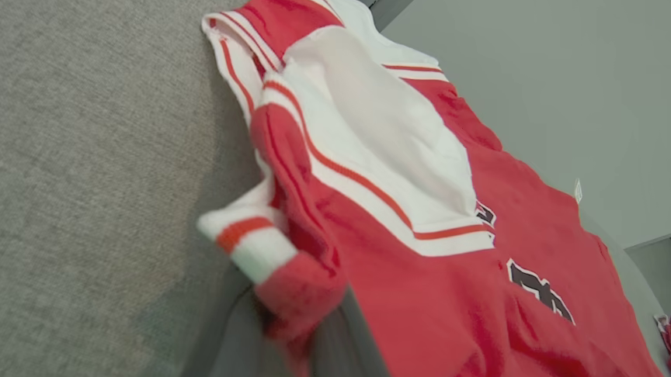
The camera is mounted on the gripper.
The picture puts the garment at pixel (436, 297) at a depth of 16.2 centimeters.
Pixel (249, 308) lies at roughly 6.8 centimeters from the camera.
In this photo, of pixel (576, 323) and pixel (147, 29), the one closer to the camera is pixel (147, 29).
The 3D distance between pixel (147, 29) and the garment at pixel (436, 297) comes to 16.3 centimeters.
